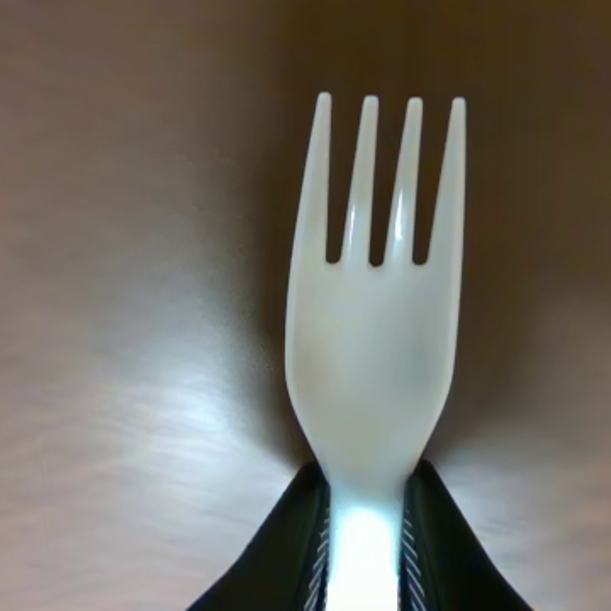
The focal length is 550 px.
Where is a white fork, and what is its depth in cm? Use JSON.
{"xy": [372, 314], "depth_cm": 8.6}
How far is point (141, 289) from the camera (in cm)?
9.0
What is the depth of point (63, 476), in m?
0.10
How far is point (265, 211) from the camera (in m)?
0.09
